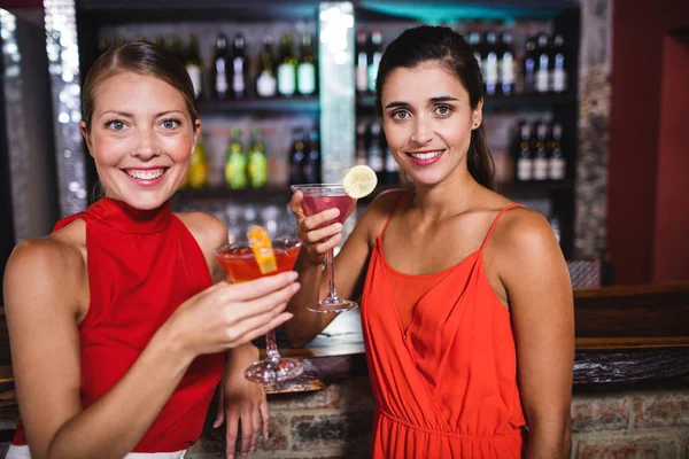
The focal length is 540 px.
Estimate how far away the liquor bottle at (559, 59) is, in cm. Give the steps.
Edges: (559, 34), (558, 92)
True span ~ 37.0 cm
Span in the image = sqrt((559 - 558)**2 + (92 - 34)**2) = 58 px
Depth = focal length * true span / span in the image = 540 * 37.0 / 58 = 344.5 cm
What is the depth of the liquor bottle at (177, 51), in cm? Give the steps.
Edges: (178, 36), (181, 62)
True span ~ 16.9 cm
Span in the image = sqrt((181 - 178)**2 + (62 - 36)**2) = 26 px
Depth = focal length * true span / span in the image = 540 * 16.9 / 26 = 351.0 cm
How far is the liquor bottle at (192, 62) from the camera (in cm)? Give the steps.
Edges: (189, 36), (200, 95)
True span ~ 37.7 cm
Span in the image = sqrt((200 - 189)**2 + (95 - 36)**2) = 60 px
Depth = focal length * true span / span in the image = 540 * 37.7 / 60 = 339.3 cm
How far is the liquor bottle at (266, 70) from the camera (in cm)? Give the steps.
Edges: (266, 37), (266, 97)
True span ~ 38.6 cm
Span in the image = 97 - 37 = 60 px
Depth = focal length * true span / span in the image = 540 * 38.6 / 60 = 347.4 cm
